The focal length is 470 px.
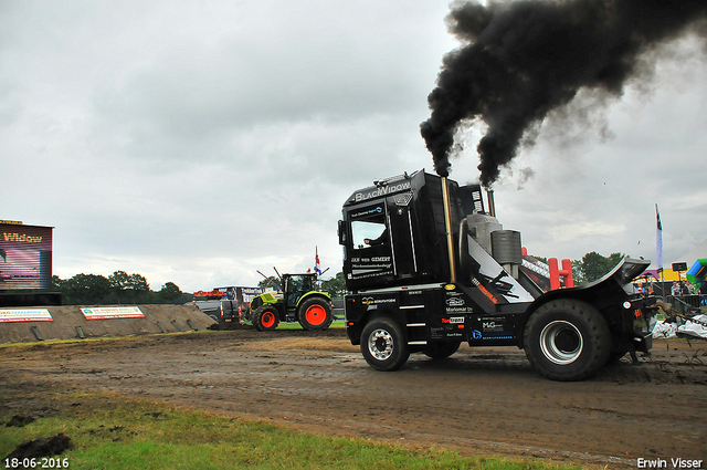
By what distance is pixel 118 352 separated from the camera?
13695 mm

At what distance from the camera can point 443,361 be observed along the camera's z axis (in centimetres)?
961

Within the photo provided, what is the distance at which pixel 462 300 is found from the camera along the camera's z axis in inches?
307

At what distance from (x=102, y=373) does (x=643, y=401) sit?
365 inches

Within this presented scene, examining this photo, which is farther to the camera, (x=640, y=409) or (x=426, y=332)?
(x=426, y=332)

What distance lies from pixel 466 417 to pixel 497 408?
526mm

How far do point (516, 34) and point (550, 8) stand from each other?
70 cm

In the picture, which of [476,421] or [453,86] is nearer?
[476,421]

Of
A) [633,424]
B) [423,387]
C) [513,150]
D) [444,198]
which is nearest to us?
[633,424]

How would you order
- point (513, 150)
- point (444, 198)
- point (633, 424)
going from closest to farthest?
point (633, 424)
point (444, 198)
point (513, 150)

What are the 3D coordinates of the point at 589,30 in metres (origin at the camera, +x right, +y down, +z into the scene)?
(4.13, -3.58, 8.15)

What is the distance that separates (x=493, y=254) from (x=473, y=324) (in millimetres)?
1316

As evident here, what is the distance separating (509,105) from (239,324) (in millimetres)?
18982

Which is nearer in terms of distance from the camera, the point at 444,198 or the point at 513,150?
the point at 444,198

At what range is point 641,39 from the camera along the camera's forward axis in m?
7.69

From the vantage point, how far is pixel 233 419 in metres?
5.10

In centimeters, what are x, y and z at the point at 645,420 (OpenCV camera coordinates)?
(288, 183, 458)

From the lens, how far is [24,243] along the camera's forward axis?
23750 millimetres

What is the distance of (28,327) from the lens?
18.7m

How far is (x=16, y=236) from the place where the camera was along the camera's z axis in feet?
77.3

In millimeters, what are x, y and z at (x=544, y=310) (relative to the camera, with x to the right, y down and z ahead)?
(2753, 1085, 6719)

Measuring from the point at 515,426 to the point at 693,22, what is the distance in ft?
21.3

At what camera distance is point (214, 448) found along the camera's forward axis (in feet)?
13.3
